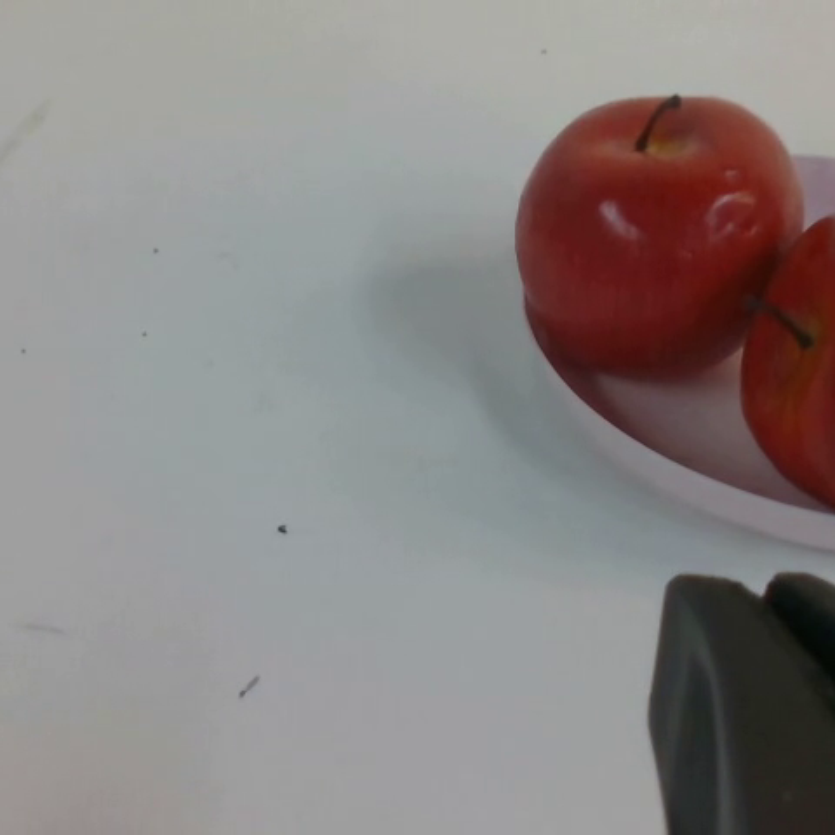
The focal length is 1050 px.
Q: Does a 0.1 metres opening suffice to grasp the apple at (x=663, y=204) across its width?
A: yes
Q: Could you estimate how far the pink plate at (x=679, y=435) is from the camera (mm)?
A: 308 millimetres
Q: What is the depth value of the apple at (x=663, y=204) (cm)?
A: 27.9 centimetres
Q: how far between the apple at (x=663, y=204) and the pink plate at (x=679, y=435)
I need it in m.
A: 0.069 metres
